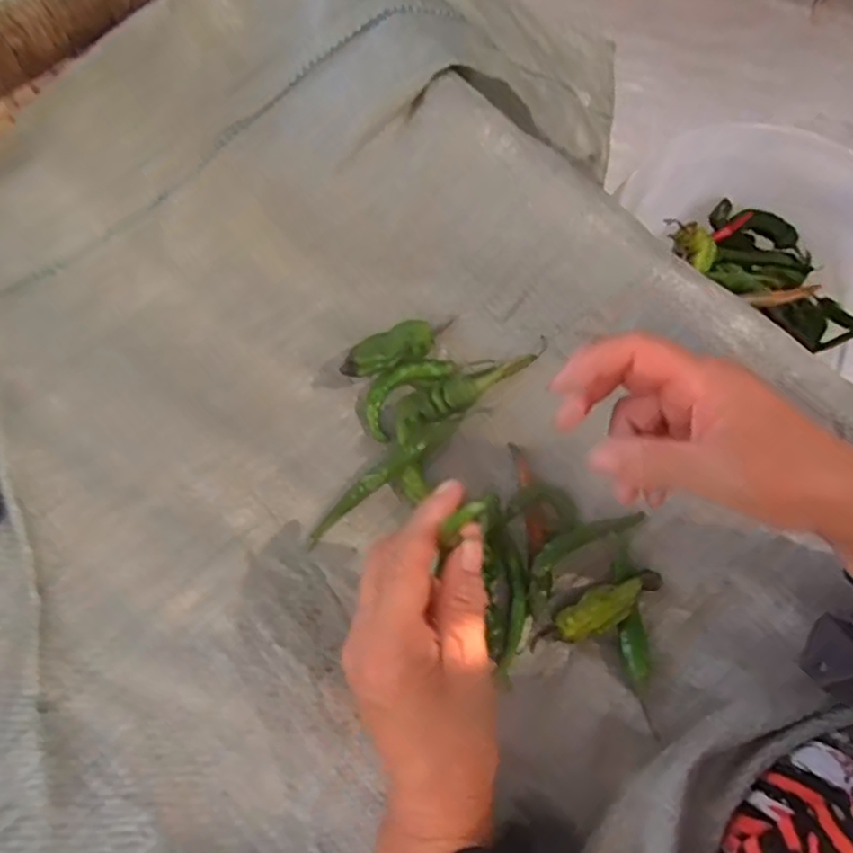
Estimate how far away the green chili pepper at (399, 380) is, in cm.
43.9
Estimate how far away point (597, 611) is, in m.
0.372
